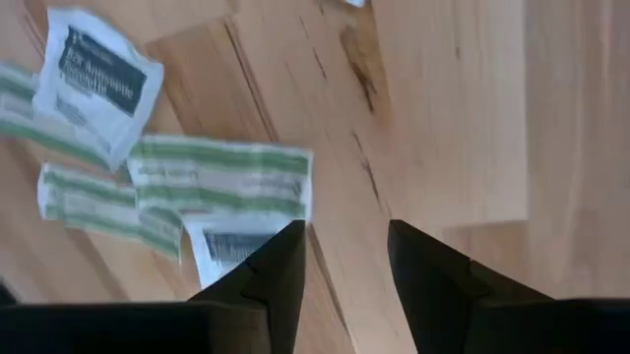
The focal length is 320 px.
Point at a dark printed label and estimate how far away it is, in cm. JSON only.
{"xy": [96, 72], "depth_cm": 13.2}
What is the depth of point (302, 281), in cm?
9.4
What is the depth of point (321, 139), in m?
0.13
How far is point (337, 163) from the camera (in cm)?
13.1
